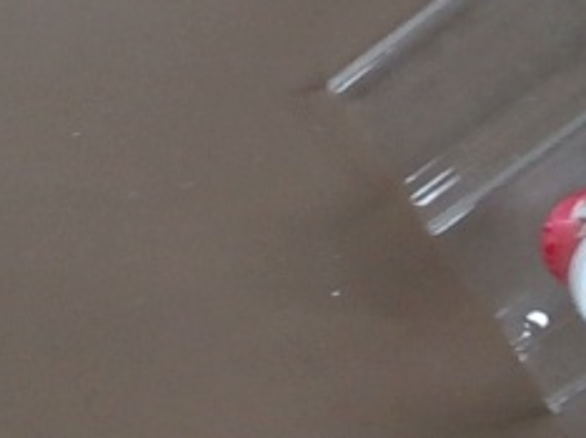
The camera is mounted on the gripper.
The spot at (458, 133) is 0.0 centimeters above the work surface.
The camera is 54.6 centimeters above the work surface.
